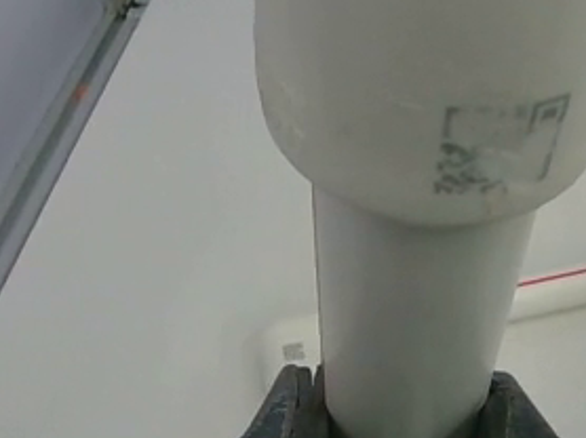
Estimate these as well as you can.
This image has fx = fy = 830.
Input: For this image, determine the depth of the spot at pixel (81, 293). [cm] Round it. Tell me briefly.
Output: The camera is 51 centimetres from the spot at pixel (81, 293).
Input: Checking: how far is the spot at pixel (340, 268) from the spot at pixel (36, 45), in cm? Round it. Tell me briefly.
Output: Around 60 centimetres, point to point.
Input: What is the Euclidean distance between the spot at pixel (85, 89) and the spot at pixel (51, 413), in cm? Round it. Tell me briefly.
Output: It's about 30 centimetres.
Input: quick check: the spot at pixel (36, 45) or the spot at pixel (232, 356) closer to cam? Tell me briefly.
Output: The spot at pixel (232, 356) sits closer.
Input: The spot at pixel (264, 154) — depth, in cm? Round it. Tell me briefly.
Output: 57 centimetres or so.
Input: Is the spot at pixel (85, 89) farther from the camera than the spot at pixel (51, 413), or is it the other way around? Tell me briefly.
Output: The spot at pixel (85, 89) is the farther one.
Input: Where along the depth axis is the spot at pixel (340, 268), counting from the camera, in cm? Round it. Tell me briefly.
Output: Depth: 10 centimetres.
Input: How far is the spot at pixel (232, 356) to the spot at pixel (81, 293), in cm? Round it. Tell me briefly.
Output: Close to 10 centimetres.
